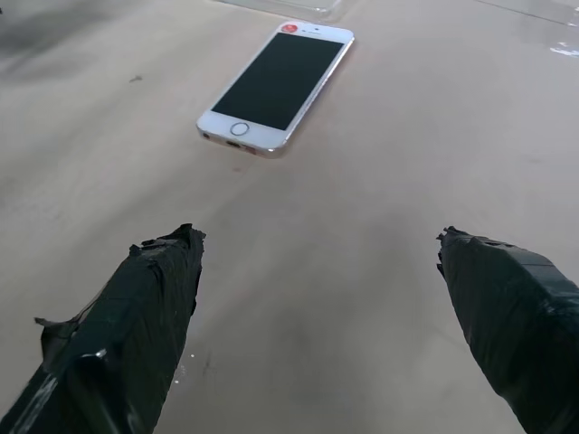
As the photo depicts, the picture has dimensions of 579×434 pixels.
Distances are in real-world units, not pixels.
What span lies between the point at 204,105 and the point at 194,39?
71 mm

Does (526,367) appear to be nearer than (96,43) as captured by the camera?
Yes

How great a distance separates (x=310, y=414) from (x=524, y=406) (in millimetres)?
66

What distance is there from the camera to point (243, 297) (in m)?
0.140

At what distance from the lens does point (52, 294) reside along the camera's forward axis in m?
0.149

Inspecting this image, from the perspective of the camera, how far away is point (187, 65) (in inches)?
9.25

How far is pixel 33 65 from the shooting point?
25.5 cm

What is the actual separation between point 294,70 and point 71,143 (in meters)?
0.137

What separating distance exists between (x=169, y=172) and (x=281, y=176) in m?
0.059

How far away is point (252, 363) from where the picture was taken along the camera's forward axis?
0.404ft

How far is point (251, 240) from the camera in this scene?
157 mm

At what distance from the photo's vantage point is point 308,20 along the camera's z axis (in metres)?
0.245

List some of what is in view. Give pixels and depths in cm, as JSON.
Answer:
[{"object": "smartphone", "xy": [276, 88], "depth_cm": 20.9}]

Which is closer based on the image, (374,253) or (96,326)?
(96,326)

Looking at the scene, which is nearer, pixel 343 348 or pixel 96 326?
pixel 96 326

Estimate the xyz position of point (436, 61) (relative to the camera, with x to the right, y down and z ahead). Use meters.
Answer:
(0.088, -0.090, 0.206)

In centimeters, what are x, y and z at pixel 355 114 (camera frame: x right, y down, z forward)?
(3.8, -5.4, 19.1)

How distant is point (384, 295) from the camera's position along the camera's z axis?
0.132 meters
